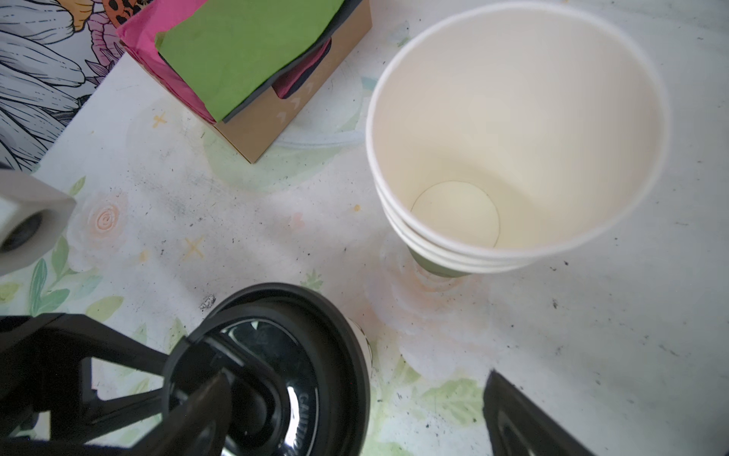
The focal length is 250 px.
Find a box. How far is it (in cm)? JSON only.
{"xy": [256, 125], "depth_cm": 25.3}
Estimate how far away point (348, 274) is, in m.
0.227
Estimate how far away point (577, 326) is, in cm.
18.3
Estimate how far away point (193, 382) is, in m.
0.102
